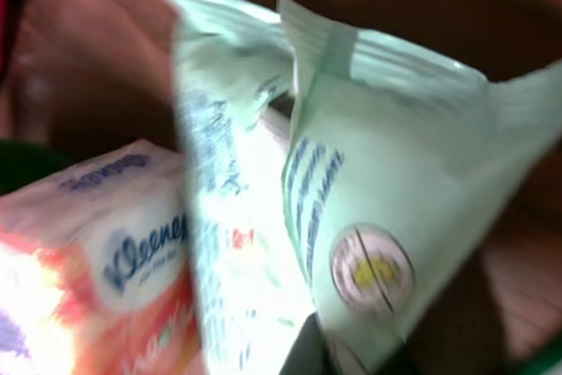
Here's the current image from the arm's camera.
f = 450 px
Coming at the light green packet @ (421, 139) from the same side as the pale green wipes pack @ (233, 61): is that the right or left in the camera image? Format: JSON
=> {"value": "left"}
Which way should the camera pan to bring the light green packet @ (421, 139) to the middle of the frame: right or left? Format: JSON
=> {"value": "right"}
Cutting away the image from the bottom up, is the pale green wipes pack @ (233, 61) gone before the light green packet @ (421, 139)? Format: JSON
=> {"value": "no"}
